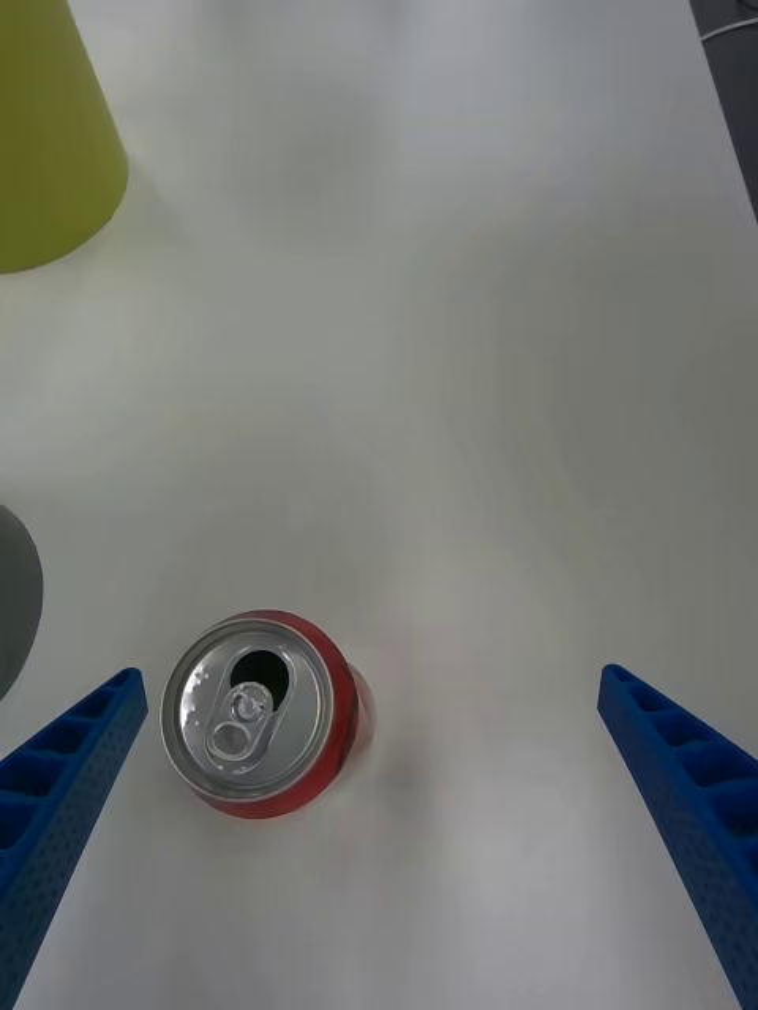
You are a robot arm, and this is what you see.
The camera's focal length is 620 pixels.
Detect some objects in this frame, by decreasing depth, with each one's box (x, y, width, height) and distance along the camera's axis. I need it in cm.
yellow-green cup: [0, 0, 128, 273]; 39.3 cm
red soda can: [161, 611, 213, 208]; 19.2 cm

